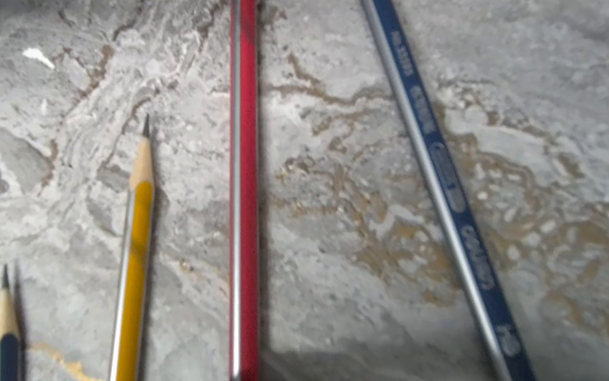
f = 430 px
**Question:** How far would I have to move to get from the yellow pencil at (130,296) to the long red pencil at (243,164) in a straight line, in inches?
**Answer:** Approx. 1.7 in

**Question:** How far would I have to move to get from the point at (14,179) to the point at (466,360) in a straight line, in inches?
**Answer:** Approx. 5.3 in

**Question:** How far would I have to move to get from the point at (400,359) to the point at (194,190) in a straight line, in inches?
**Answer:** Approx. 2.5 in

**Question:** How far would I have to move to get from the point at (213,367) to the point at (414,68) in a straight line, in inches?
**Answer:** Approx. 3.3 in

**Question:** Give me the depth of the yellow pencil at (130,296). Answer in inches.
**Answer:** Approx. 4.2 in

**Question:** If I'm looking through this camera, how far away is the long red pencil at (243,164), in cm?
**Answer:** Approx. 11.1 cm

